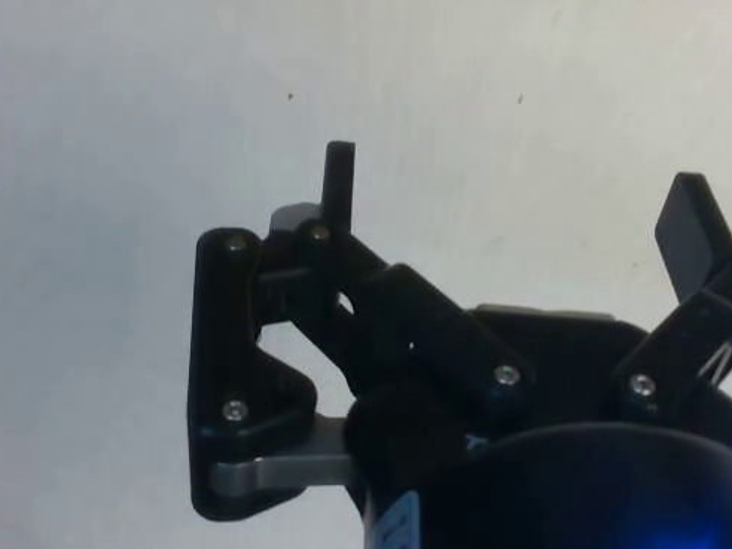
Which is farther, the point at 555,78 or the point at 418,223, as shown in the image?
the point at 418,223

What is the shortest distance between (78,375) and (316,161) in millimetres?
203

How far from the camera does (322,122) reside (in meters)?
0.467

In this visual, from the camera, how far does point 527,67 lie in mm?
452

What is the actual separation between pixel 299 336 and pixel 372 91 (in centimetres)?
15.5

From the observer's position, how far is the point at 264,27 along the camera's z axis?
0.444 m

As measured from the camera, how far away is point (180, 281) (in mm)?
515

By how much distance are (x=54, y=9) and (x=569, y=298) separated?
1.014ft

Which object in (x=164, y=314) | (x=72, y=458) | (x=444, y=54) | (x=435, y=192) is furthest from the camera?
(x=72, y=458)

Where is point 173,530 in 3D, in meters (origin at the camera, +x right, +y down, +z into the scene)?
(-0.131, 0.174, 0.611)

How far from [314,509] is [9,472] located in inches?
7.81

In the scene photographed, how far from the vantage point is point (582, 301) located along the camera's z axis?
519mm

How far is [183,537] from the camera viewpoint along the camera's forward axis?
61.4cm

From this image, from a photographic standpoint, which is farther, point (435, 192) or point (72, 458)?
point (72, 458)

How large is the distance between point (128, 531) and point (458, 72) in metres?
0.379

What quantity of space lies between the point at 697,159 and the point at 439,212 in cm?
13.6

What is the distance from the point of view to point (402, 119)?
1.529 feet

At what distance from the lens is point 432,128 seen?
1.536ft

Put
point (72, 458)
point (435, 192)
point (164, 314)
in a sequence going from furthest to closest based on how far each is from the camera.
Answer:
point (72, 458)
point (164, 314)
point (435, 192)

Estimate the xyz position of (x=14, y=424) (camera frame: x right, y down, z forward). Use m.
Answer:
(-0.219, 0.094, 0.567)

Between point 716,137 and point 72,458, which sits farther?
point 72,458

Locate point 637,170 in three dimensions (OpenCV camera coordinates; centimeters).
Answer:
(14.3, -5.5, 47.9)

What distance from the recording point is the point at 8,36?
44.8 centimetres
